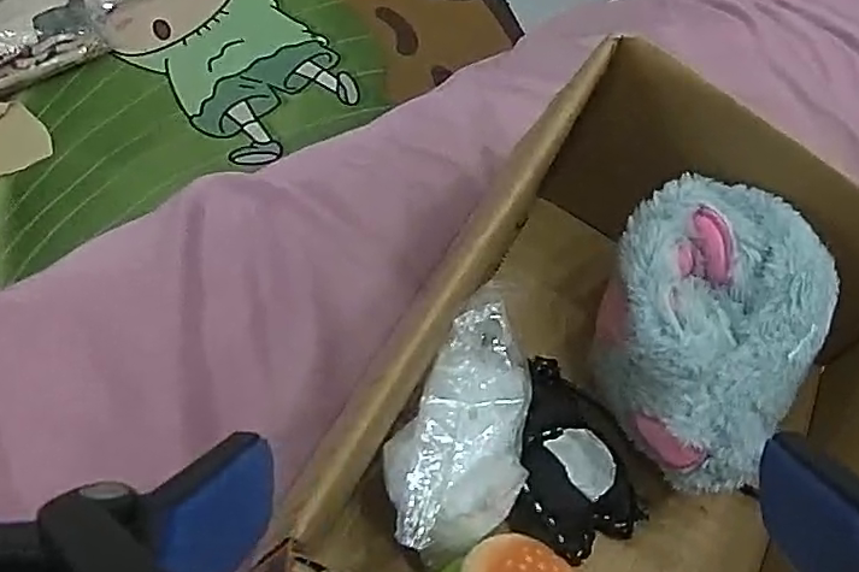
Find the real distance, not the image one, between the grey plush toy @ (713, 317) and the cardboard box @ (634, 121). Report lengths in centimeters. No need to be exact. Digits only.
8
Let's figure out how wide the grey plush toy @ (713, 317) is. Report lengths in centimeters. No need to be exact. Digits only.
7
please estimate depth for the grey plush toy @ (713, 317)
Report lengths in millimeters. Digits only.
270
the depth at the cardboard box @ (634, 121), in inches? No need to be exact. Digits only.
12
